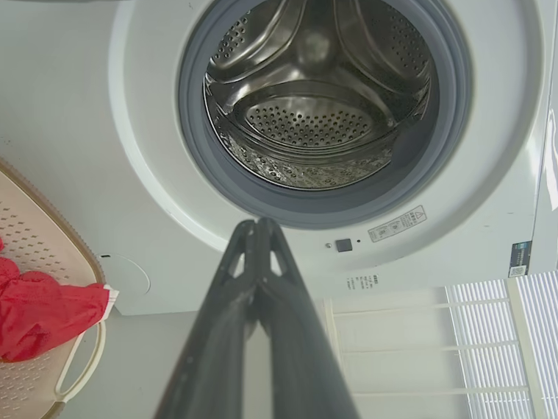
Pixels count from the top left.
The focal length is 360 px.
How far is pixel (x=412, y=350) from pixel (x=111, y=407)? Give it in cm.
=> My estimate is 170.0 centimeters.
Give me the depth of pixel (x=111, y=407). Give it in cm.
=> The camera is 68.3 centimeters from pixel (x=111, y=407).
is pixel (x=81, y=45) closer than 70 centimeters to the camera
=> yes
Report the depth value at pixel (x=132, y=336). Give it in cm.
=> Roughly 77.8 centimeters from the viewpoint.
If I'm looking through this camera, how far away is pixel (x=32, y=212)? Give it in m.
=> Roughly 0.447 meters from the viewpoint.
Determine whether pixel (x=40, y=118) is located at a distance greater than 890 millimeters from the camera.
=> no
